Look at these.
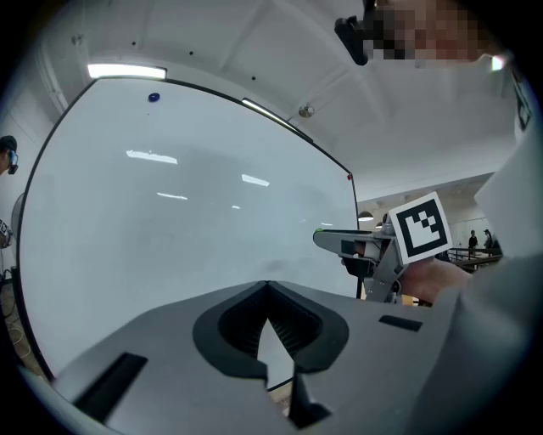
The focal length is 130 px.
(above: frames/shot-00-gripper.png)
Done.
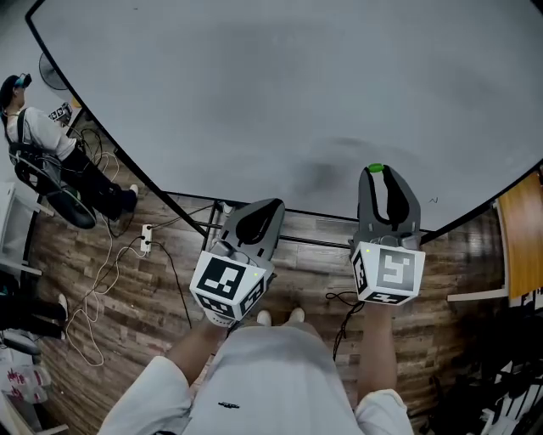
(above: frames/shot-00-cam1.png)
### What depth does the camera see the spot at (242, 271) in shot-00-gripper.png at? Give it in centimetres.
About 24.2 cm.

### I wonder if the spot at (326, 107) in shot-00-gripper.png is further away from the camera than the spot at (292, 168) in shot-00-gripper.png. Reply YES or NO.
YES

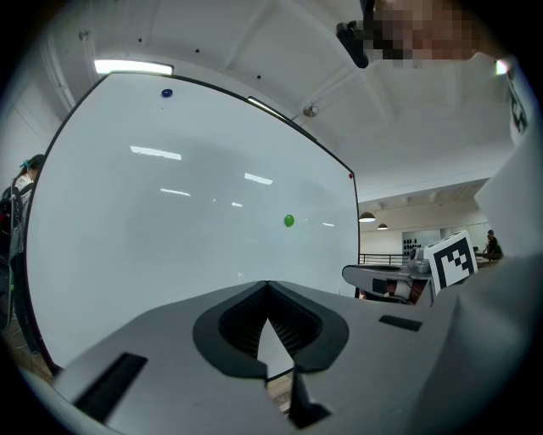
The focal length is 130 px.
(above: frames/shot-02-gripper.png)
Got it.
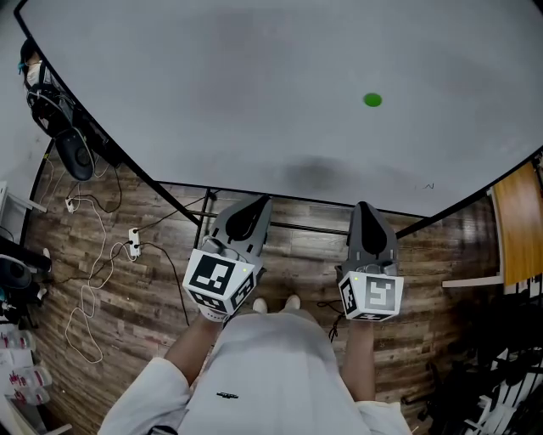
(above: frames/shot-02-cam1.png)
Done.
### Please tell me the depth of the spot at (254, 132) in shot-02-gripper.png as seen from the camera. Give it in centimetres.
Roughly 32.0 cm.

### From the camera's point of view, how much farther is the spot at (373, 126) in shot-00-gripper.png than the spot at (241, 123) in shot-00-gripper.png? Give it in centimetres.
That's about 152.1 cm.

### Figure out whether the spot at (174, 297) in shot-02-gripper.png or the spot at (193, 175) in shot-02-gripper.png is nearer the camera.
It looks like the spot at (174, 297) in shot-02-gripper.png is nearer.

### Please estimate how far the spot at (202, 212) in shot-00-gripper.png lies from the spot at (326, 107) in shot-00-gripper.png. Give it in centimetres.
approx 270.2 cm

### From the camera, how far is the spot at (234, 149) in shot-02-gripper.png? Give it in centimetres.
About 28.1 cm from the camera.

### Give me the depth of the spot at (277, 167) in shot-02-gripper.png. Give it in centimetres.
34.6 cm from the camera.

